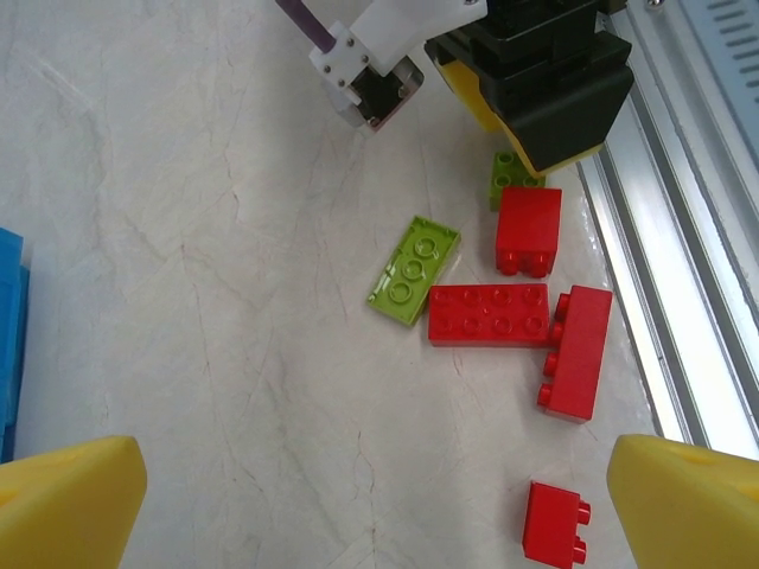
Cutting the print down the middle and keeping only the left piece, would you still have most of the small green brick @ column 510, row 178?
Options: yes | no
no
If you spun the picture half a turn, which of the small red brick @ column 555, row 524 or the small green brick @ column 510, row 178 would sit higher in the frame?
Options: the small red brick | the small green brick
the small red brick
